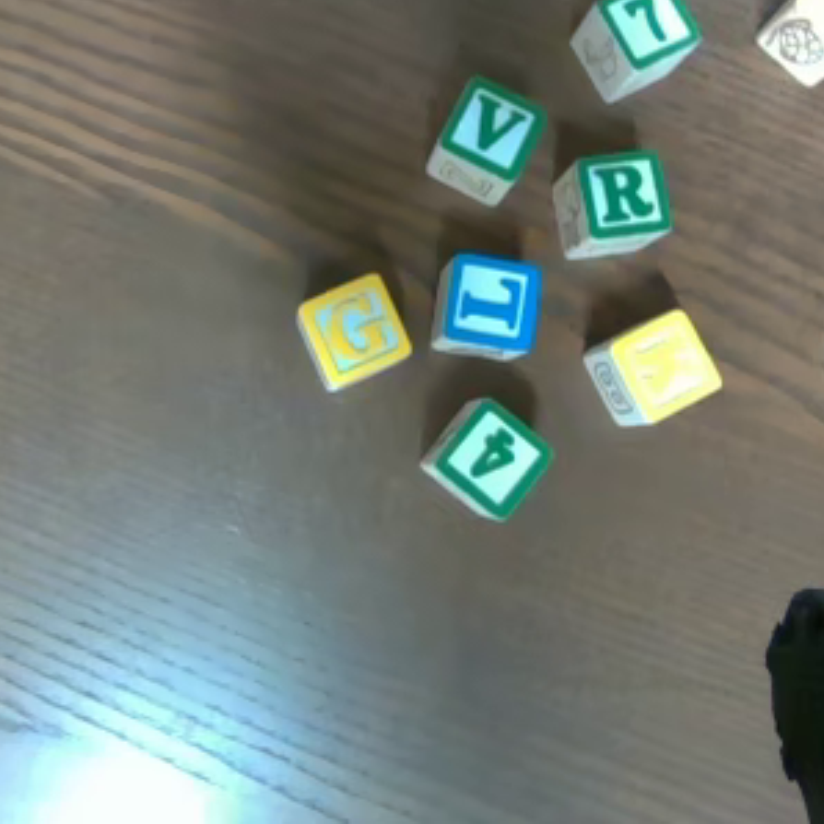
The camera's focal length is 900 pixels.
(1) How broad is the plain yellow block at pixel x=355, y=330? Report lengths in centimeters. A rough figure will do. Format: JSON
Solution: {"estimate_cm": 3}
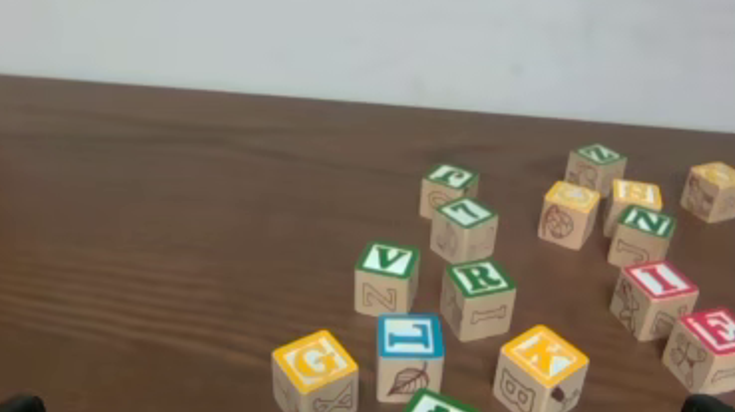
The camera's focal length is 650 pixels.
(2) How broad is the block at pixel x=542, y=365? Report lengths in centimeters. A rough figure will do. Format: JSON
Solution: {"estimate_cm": 4}
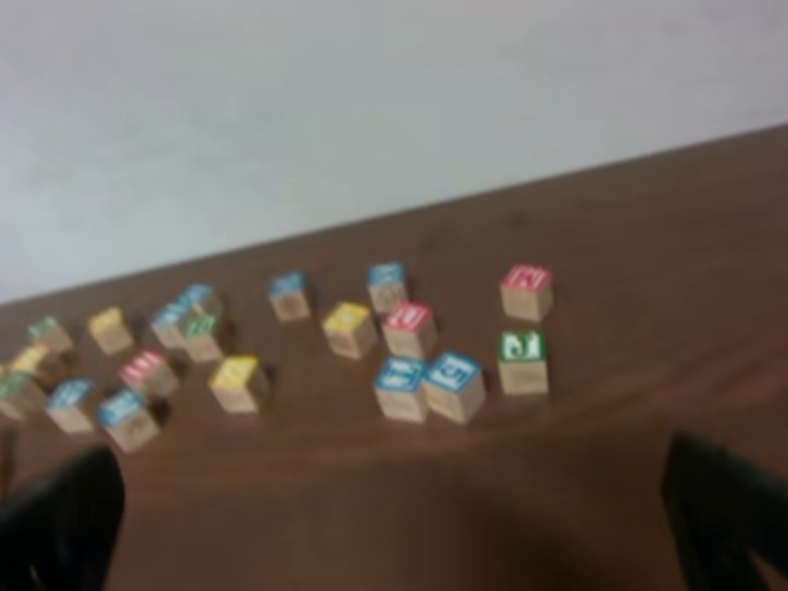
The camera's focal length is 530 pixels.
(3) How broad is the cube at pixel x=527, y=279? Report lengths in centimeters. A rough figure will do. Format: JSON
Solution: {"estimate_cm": 4}
